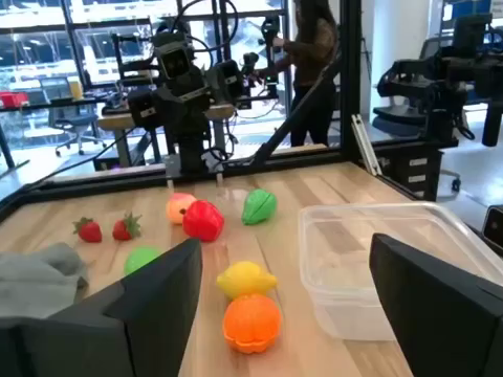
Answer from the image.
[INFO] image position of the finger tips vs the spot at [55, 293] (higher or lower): Higher
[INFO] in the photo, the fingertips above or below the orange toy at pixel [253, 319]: Above
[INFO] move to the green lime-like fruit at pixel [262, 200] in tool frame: Right 0.3 cm, then down 13.7 cm, then forward 39.5 cm
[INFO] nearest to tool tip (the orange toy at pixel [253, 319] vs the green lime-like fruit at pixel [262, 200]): The orange toy
